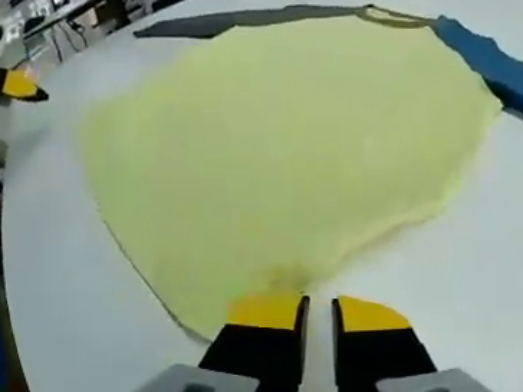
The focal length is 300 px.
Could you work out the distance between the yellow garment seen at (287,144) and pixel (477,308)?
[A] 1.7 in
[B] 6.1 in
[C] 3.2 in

B

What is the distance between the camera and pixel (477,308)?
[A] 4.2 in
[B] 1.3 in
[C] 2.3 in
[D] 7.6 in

A

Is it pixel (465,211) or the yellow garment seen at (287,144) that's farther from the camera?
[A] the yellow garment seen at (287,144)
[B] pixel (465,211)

A

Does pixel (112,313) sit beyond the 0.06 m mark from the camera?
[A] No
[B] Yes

B

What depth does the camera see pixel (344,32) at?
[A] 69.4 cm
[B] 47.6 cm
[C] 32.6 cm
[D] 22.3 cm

C

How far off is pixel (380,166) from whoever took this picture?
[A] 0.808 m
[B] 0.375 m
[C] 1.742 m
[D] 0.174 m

D

